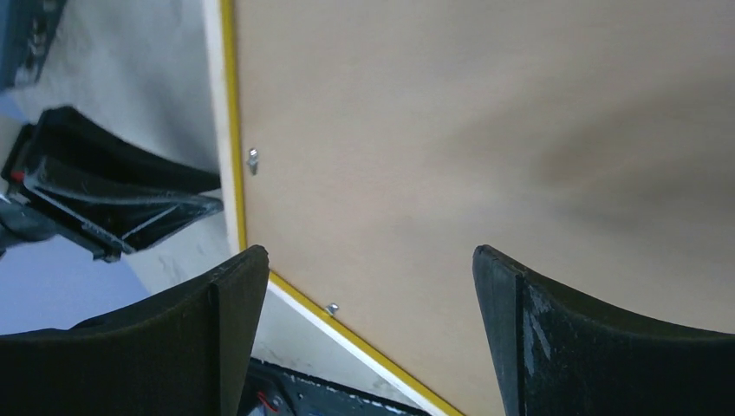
Measured along the approach axis, the fingertips are short of the brown backing board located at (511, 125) by 5.1 cm.
The lateral shift required before the jaws line up with the brown backing board is 6.2 cm to the right.
